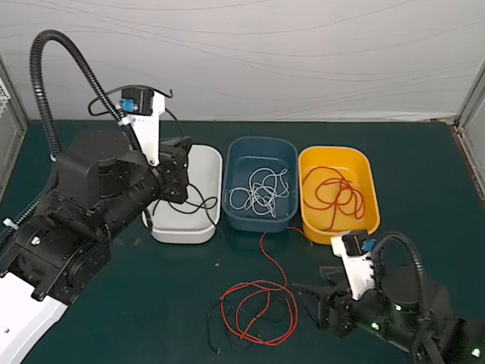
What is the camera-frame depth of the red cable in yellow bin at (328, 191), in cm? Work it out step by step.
Edges: (311, 168), (344, 214)
Physical span ~ 13.8 cm
Span in pixels = sqrt((344 - 311)**2 + (214 - 168)**2) = 57 px
Focal length ~ 460 px
Distance = focal length * physical span / span in pixels = 460 * 13.8 / 57 = 111.4 cm
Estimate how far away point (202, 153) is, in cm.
110.8
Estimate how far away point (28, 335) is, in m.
0.420
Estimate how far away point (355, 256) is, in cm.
63.5
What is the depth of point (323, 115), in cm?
123.5
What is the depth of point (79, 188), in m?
0.449
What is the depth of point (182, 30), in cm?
105.0
